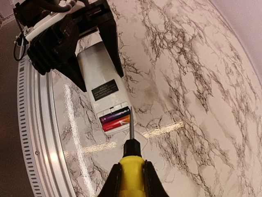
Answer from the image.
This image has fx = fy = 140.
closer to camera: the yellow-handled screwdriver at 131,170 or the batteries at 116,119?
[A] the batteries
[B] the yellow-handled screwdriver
[B]
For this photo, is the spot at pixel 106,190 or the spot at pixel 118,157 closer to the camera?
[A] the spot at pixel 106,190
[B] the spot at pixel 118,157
[A]
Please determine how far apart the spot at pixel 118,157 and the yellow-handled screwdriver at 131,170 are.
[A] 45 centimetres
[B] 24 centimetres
[B]
